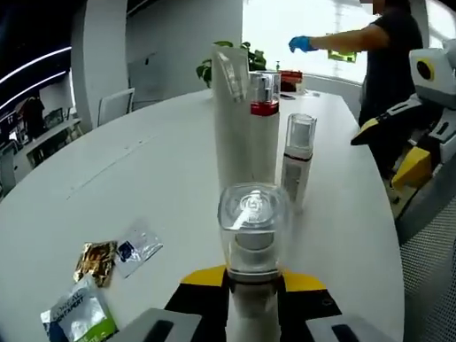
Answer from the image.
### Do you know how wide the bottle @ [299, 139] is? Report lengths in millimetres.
28

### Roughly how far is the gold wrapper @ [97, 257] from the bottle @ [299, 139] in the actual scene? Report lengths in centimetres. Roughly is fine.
27

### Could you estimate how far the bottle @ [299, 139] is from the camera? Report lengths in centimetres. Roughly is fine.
18

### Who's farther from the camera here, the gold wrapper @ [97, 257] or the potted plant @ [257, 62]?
potted plant

